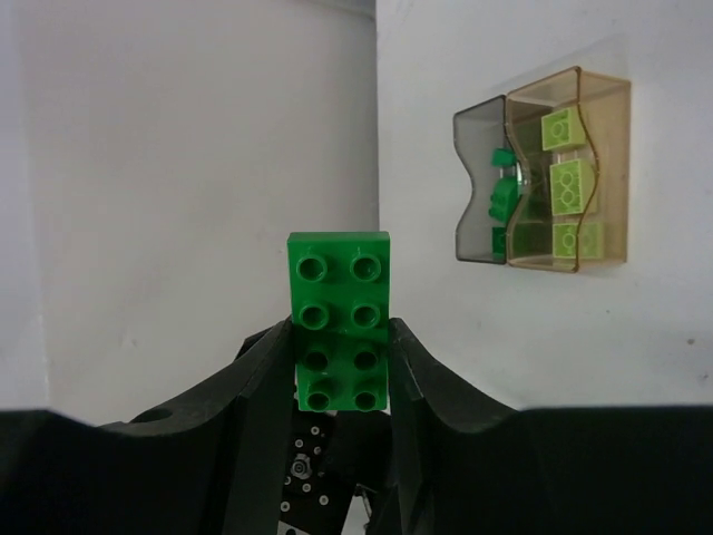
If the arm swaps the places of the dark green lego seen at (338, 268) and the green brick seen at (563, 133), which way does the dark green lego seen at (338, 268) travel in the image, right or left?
right
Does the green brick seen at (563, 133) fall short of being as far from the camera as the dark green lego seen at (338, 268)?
no
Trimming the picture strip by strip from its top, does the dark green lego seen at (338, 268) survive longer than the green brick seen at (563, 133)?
yes
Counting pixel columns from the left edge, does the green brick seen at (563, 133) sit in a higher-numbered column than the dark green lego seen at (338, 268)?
yes
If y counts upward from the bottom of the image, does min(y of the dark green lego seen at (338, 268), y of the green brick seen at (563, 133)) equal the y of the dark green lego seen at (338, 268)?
yes
